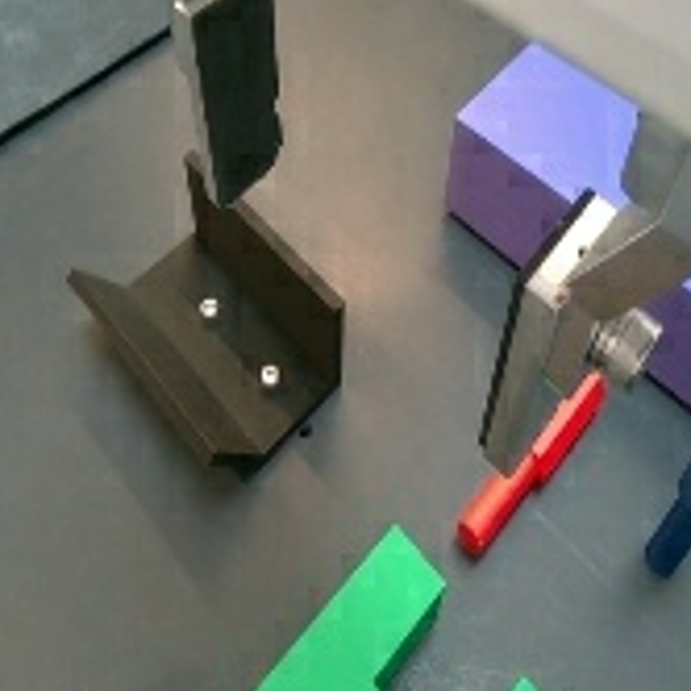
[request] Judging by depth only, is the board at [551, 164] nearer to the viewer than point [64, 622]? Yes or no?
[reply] no
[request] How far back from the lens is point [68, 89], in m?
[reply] Estimated at 0.460 m.
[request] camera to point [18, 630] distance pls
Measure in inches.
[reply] Roughly 11.2 in.
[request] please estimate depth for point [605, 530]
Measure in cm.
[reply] That's 31.6 cm.
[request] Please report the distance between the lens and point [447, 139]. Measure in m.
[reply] It's about 0.456 m away.
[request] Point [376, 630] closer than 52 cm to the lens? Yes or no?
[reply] yes
